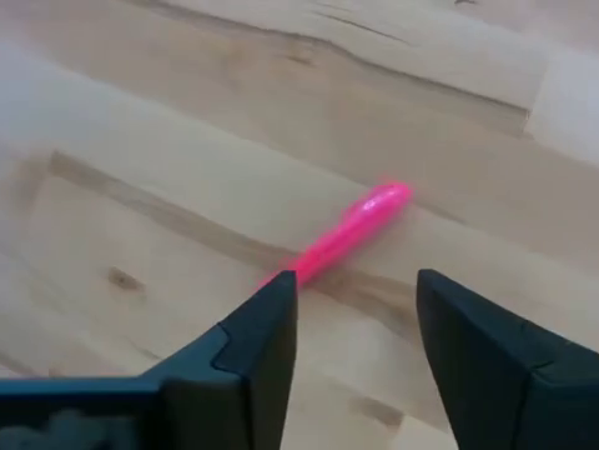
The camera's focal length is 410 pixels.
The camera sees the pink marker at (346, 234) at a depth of 7.2 inches.
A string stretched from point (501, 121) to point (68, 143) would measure 8.9 inches.
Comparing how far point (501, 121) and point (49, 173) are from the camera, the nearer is point (501, 121).
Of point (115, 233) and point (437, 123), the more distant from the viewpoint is point (115, 233).
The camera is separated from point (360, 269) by 7.5 inches.
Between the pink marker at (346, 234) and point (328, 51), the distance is 3.5 inches.
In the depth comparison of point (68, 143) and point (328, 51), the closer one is point (328, 51).
